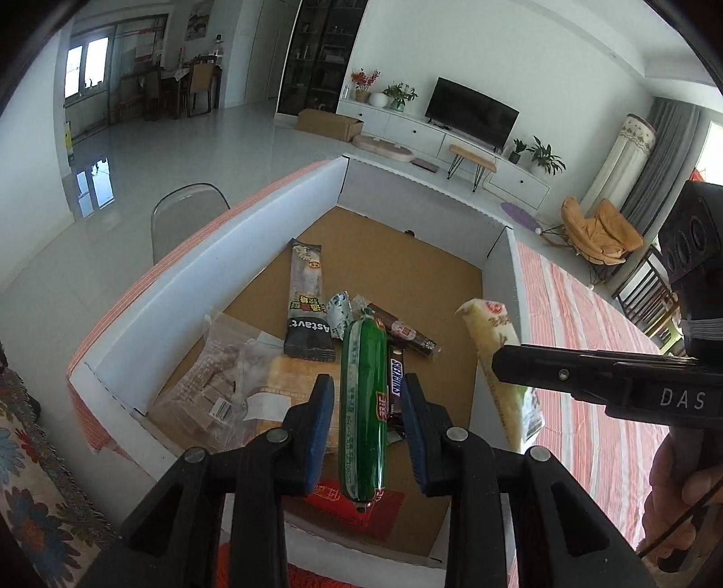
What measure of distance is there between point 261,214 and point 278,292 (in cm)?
9.4

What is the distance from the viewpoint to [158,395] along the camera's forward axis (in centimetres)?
19.2

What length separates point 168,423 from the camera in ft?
0.577

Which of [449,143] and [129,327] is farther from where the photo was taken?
[449,143]

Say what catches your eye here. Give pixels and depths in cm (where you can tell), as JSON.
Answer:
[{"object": "red packet", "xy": [350, 509]}, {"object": "green sausage stick", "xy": [363, 407], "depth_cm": 9.9}, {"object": "white-walled cardboard box", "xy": [180, 289], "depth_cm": 18.9}, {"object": "orange-and-white striped cloth", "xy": [584, 433], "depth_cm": 26.8}, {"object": "floral cloth", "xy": [27, 452]}, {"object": "clear chair", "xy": [185, 212]}]

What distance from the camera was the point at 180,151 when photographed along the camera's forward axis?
166.4 centimetres

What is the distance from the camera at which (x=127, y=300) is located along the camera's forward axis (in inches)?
9.17

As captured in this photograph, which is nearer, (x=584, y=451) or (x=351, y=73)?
(x=584, y=451)

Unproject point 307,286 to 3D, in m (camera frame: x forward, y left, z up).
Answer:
(0.292, 0.062, 0.027)

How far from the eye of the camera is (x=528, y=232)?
202.7 centimetres

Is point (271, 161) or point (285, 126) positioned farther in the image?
point (285, 126)

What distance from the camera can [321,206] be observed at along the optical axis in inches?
16.67

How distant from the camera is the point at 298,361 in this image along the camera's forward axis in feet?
0.685

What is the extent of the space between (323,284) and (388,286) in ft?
0.299

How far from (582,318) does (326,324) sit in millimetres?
523

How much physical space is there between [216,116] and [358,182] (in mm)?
3518

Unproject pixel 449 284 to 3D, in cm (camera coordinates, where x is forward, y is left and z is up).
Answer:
(42.3, -13.1, 4.3)

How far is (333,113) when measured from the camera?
2.476 meters
